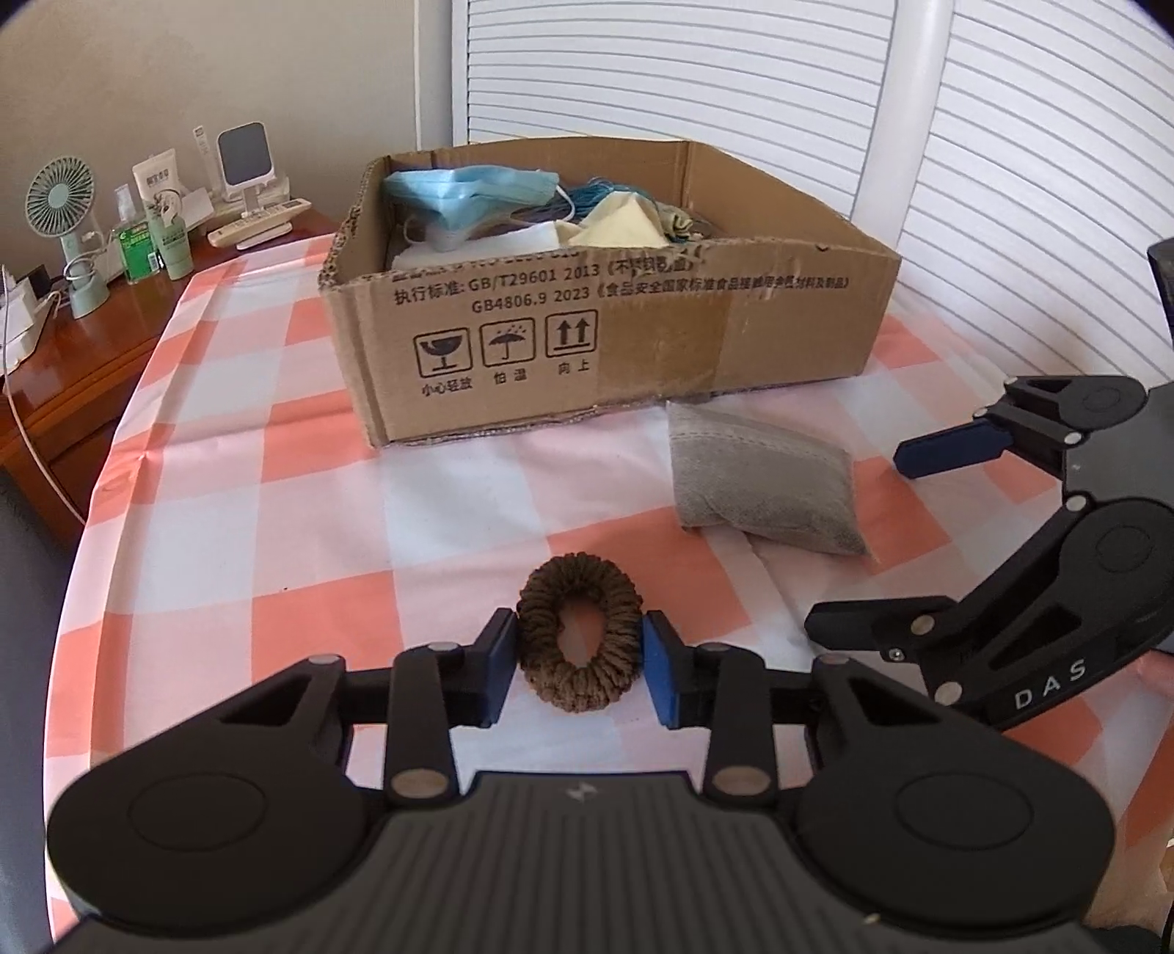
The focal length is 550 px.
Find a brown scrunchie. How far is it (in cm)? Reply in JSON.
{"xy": [588, 687], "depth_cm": 14.3}
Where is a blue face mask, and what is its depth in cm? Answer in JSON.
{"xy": [458, 200], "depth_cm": 28.5}
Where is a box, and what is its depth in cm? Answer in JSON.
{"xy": [569, 332], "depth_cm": 20.1}
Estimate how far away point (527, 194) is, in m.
0.32
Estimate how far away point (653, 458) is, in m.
0.23
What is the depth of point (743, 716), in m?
0.08
